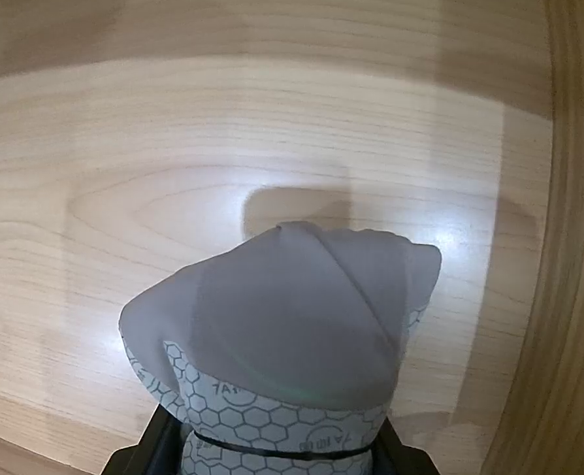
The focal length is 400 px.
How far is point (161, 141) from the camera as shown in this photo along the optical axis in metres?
0.141

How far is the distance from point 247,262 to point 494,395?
11.3 centimetres

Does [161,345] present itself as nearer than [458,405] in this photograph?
Yes

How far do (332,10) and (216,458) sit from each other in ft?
0.496

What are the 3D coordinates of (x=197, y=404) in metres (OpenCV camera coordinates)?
(-0.022, 0.039, 0.088)

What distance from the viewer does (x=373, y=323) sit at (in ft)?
0.308

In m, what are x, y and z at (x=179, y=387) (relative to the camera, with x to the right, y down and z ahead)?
(-0.027, 0.036, 0.090)

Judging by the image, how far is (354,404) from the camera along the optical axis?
89mm

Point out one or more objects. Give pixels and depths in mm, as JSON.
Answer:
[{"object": "grey underwear", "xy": [289, 389], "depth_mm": 89}]

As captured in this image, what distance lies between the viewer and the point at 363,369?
0.091 m

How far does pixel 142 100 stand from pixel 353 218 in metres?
0.090

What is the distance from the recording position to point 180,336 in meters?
0.093

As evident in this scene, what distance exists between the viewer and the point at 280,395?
88 mm

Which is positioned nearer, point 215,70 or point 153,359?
point 153,359

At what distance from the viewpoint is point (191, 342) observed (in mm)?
92

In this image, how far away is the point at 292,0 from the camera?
5.31 inches
